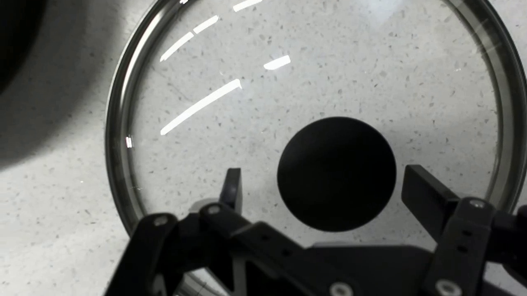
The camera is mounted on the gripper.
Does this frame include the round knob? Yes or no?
Yes.

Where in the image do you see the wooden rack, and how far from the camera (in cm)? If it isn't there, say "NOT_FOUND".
NOT_FOUND

